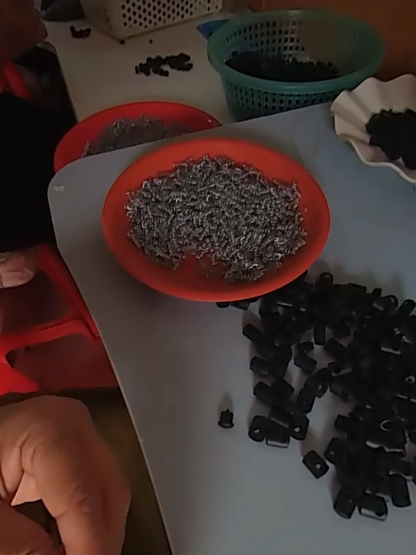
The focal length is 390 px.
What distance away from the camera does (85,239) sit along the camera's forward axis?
35.1 centimetres

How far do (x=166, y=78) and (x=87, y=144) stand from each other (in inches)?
8.85

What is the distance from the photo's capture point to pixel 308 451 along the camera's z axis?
24.8 centimetres

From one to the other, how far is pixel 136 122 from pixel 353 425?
0.483 metres

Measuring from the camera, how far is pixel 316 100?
1.607ft

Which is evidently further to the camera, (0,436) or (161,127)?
(161,127)

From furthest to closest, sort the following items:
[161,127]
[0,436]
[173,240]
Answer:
1. [161,127]
2. [173,240]
3. [0,436]

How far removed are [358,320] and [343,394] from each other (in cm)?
6.2

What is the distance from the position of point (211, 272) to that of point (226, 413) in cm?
12.0

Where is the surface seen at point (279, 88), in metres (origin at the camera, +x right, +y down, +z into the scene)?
(0.086, -0.230, 0.474)

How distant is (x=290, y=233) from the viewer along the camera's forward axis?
1.113 ft

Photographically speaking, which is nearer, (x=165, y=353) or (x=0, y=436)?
(x=0, y=436)

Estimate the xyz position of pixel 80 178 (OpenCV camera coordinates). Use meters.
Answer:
(-0.130, -0.101, 0.395)

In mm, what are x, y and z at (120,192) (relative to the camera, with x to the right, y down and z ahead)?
(-82, -79, 361)

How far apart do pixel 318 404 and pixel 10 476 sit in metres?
0.191

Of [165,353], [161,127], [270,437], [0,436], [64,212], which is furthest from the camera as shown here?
[161,127]

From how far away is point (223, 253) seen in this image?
33.5cm

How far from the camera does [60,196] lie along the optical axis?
38.9cm

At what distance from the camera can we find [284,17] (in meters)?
0.577

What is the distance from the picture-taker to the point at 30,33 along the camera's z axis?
0.541 m

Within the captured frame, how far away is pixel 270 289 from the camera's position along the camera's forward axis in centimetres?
29.3

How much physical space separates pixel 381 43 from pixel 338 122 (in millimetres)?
181

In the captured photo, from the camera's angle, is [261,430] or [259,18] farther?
[259,18]
